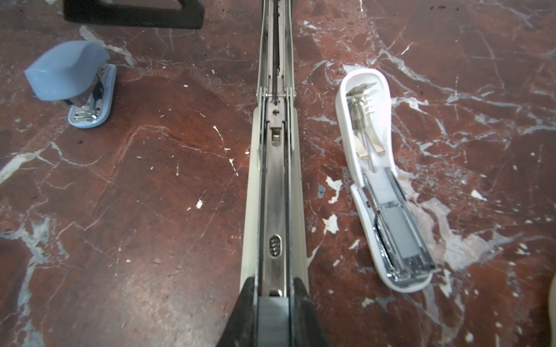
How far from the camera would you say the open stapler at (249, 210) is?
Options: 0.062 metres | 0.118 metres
0.118 metres
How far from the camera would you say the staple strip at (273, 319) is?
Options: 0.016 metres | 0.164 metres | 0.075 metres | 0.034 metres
0.075 metres
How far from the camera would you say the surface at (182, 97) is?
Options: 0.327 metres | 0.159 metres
0.159 metres
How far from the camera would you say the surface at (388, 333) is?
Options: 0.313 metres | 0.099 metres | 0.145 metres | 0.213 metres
0.099 metres
